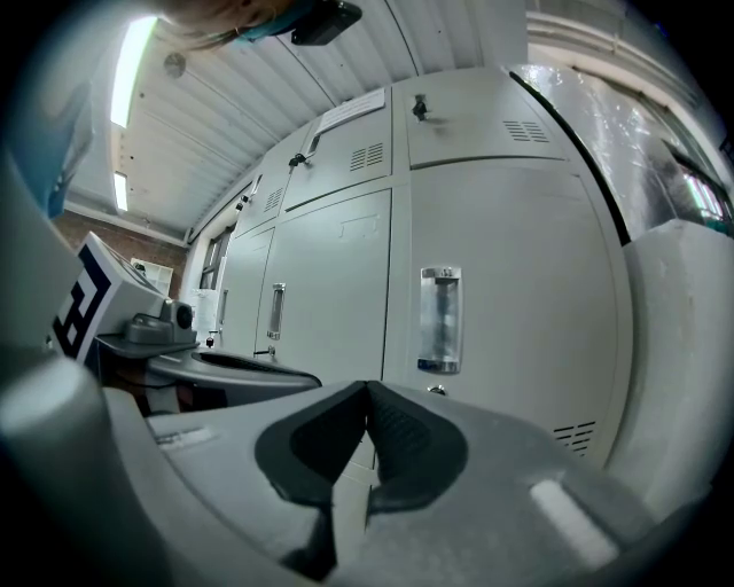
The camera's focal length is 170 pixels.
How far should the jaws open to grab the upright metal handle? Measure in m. Approx. 0.046 m.
